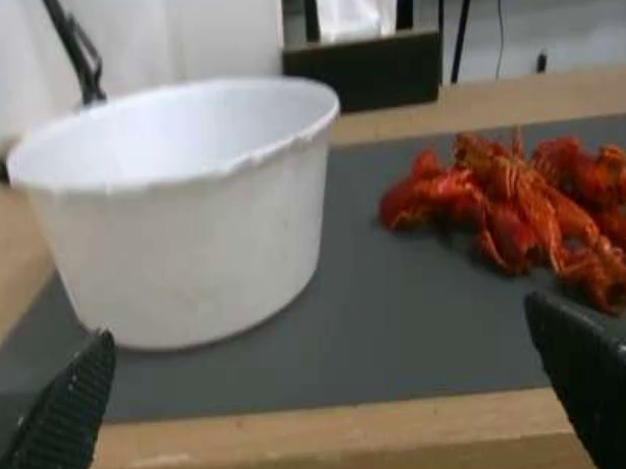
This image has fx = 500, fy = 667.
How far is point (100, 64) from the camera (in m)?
0.772
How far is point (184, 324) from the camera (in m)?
0.323
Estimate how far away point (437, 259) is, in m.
0.375
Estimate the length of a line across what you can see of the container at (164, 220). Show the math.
Physical size ≈ 18.8 cm
Opposite edges: (50, 250), (325, 178)
Size in pixels = sqrt((325 - 50)^2 + (250 - 178)^2) = 284 px
